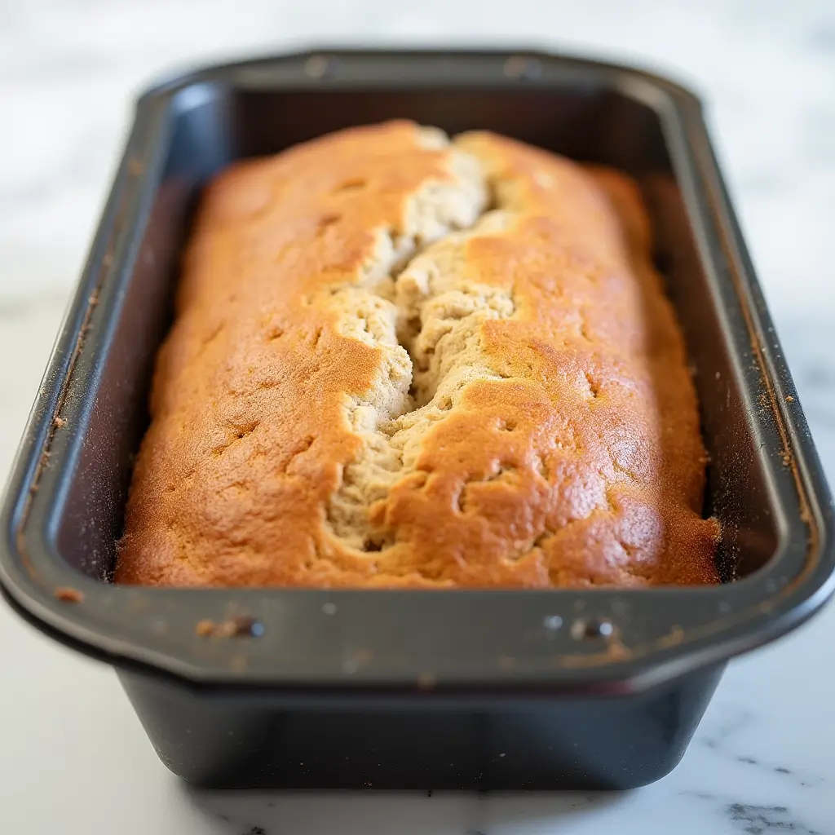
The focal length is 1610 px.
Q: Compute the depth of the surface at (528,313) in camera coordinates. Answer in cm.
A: Roughly 34.7 cm from the viewpoint.
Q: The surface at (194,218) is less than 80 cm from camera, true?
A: Yes.
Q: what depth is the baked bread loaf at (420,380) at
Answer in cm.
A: 34.4 cm from the camera.
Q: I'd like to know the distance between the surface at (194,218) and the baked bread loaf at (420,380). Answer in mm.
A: Approximately 101 mm.
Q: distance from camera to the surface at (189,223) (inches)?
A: It's about 16.3 in away.
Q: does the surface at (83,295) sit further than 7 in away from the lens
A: Yes.
